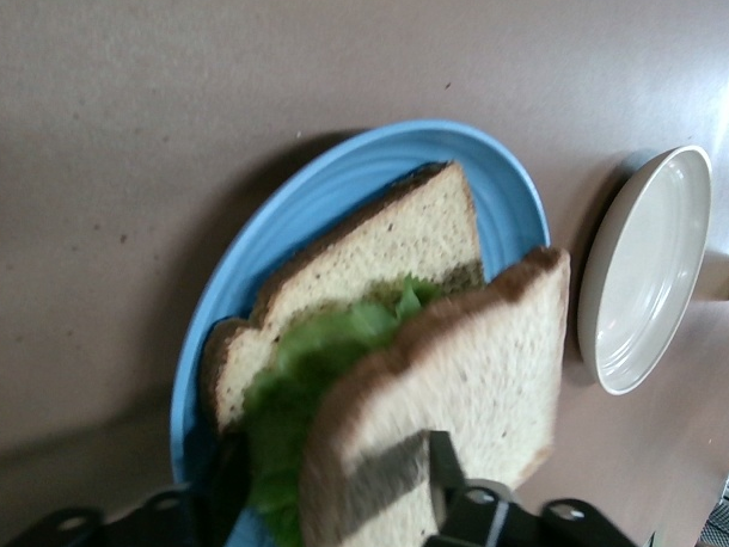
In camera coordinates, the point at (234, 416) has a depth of 14.7 cm.
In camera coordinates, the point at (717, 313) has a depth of 63.0 cm.
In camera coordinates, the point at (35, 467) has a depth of 13.6 cm.
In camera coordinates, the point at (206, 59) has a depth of 13.8 cm.
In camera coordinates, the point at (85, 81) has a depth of 12.1 cm.
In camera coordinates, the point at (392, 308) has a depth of 17.8 cm.
